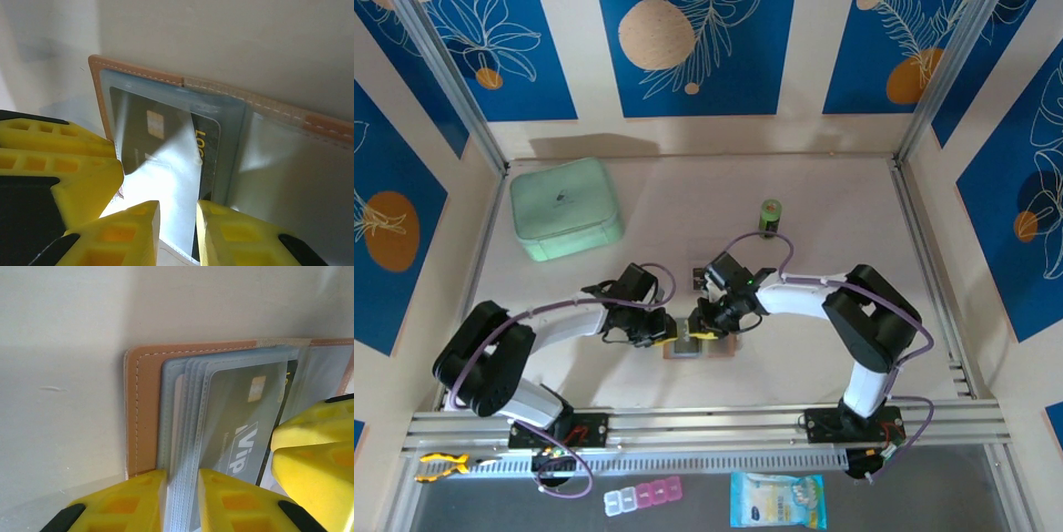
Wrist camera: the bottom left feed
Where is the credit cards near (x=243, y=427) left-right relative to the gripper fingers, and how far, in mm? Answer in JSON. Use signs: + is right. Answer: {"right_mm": 28}
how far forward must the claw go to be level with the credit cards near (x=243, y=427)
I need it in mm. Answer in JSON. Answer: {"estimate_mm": 14}
